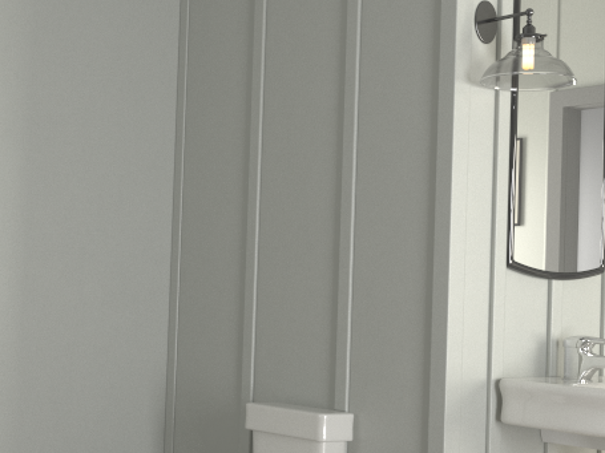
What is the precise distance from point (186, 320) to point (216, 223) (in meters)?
0.34

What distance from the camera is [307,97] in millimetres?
3398

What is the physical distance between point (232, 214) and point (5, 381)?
85cm

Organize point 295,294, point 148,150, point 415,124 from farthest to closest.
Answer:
point 148,150
point 295,294
point 415,124

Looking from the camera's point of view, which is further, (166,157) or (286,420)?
(166,157)

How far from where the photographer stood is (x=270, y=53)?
11.6 feet

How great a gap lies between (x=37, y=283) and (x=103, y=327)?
0.27 m

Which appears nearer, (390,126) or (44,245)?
(390,126)

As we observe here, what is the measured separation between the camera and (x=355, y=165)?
10.6 feet

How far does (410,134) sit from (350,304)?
0.49m

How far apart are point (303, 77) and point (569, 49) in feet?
2.40

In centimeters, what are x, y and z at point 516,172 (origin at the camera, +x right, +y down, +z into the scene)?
(55, -14, 313)

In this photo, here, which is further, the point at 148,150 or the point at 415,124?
the point at 148,150

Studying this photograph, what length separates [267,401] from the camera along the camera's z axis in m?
3.44

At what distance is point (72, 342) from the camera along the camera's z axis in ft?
11.7

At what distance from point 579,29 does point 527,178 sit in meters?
0.47

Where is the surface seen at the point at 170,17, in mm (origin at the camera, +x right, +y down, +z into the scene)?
(-432, -685, 3857)

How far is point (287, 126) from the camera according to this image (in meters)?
3.45

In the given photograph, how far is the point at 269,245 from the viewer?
11.4 feet

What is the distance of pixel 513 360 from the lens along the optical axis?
10.3 ft

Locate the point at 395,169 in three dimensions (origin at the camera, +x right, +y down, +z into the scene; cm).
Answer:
(24, -15, 313)

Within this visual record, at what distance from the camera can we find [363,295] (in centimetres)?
318

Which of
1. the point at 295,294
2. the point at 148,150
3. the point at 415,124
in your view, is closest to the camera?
the point at 415,124
